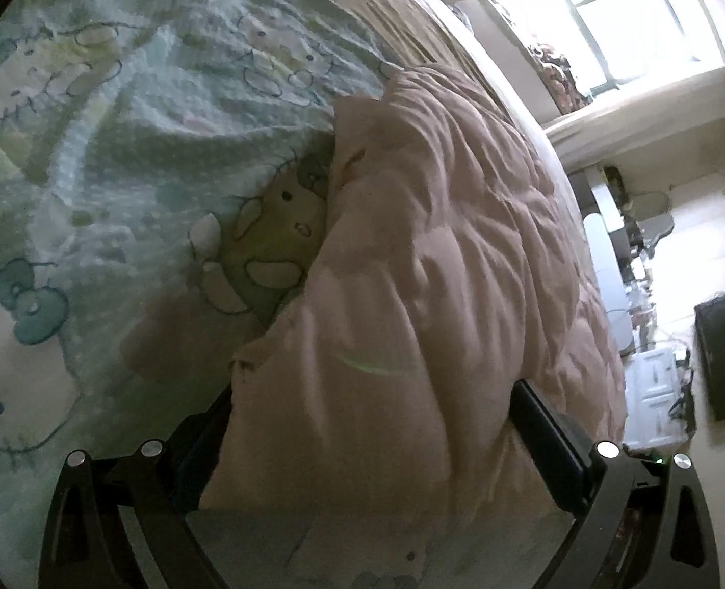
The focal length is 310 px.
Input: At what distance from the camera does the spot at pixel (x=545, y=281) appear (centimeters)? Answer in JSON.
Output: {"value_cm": 11.3}
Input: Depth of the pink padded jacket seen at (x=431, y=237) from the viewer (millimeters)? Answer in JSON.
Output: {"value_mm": 82}
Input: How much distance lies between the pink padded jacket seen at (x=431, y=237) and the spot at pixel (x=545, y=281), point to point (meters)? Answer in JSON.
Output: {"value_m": 0.064}
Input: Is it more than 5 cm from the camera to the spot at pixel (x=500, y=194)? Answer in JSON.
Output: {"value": true}
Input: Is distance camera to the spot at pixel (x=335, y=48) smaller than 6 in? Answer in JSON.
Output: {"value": false}
